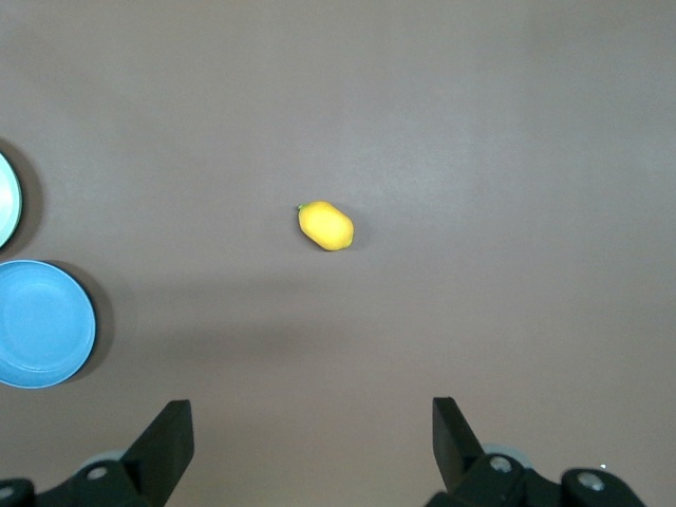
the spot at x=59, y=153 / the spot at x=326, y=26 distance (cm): 44.6
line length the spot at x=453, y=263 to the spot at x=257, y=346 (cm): 33.4
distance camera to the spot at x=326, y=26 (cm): 60.3
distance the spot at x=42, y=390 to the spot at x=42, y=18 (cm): 56.6
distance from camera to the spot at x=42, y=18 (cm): 59.7
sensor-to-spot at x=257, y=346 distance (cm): 64.2
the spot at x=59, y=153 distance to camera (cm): 61.3
